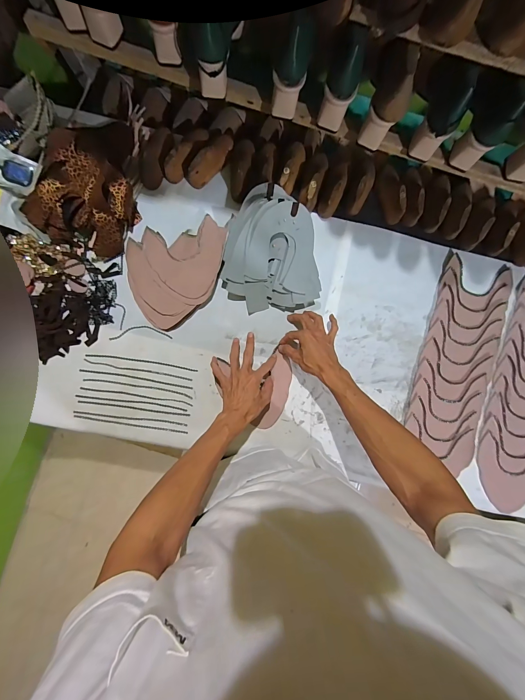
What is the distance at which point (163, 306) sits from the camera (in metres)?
0.63

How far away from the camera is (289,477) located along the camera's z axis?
433 mm

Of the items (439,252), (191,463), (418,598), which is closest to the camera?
(418,598)

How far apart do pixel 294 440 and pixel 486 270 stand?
0.60 m

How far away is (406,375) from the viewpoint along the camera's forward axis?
659 millimetres

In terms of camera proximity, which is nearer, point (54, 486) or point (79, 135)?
point (79, 135)

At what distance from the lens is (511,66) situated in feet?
1.28

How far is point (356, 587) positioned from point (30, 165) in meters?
0.86

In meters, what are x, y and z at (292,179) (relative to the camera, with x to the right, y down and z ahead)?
(0.065, -0.375, 0.630)

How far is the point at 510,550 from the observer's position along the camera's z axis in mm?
262

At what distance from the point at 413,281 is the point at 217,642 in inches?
27.95

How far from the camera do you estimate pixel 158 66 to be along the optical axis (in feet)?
1.79

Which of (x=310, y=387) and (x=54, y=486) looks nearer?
(x=310, y=387)

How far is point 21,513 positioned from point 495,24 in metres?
2.11

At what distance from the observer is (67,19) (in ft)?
1.67

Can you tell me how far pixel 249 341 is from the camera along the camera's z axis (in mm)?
604

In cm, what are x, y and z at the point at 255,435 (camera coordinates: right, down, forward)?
(-1.5, 18.3, 61.9)

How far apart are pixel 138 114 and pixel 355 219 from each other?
54.1cm

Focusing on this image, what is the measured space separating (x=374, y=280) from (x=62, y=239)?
0.69 m

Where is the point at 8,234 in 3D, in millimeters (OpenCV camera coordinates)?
(-504, -229, 569)

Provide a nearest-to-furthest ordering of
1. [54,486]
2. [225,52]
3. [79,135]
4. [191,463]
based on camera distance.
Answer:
1. [191,463]
2. [225,52]
3. [79,135]
4. [54,486]

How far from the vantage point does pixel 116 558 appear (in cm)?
29.7

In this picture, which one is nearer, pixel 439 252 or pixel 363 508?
pixel 363 508
